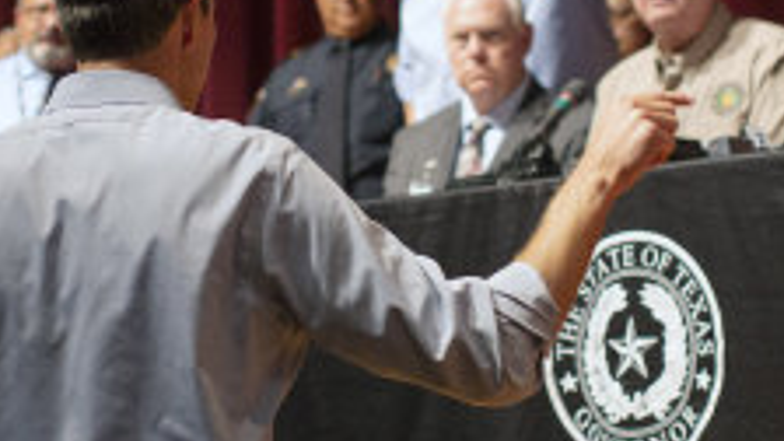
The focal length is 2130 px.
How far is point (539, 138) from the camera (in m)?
3.897
